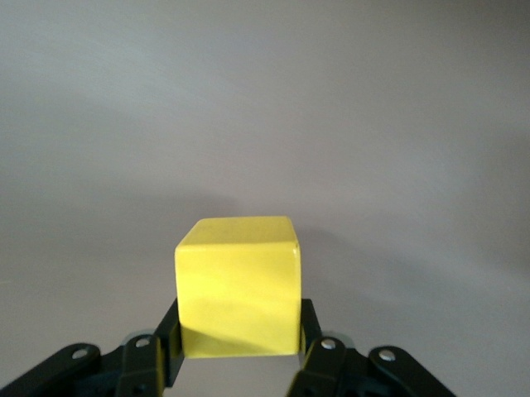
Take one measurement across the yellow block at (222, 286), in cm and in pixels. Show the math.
Physical size ~ 4.8 cm
Edges: (177, 288), (300, 284)
Size in the image = sqrt((300 - 177)**2 + (288 - 284)**2) = 123 px
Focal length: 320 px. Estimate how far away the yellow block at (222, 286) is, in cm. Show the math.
Depth = focal length * physical size / size in the image = 320 * 4.8 / 123 = 12.5 cm
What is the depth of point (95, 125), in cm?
21.8
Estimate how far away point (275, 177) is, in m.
0.225
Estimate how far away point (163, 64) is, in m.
0.213
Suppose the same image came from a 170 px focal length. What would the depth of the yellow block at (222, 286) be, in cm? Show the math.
Depth = focal length * physical size / size in the image = 170 * 4.8 / 123 = 6.6 cm
